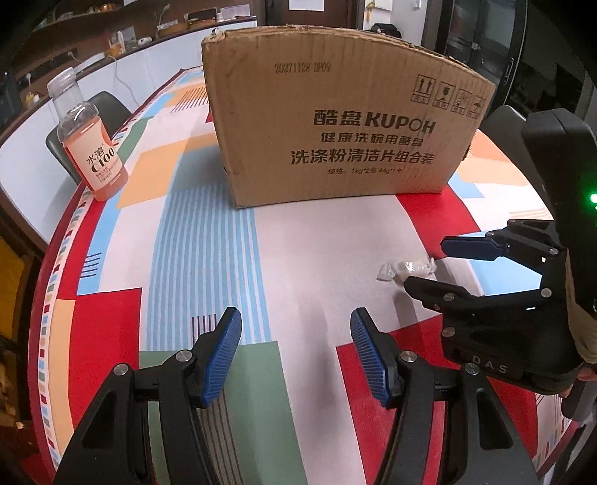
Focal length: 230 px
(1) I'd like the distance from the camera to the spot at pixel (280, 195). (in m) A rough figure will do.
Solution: Approximately 0.20 m.
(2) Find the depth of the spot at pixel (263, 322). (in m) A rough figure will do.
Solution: Approximately 0.15 m.
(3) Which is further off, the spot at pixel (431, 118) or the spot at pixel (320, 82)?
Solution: The spot at pixel (431, 118).
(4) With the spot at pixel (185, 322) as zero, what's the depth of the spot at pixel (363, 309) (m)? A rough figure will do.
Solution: Approximately -0.03 m.
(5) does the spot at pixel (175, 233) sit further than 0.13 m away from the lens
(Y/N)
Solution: Y.
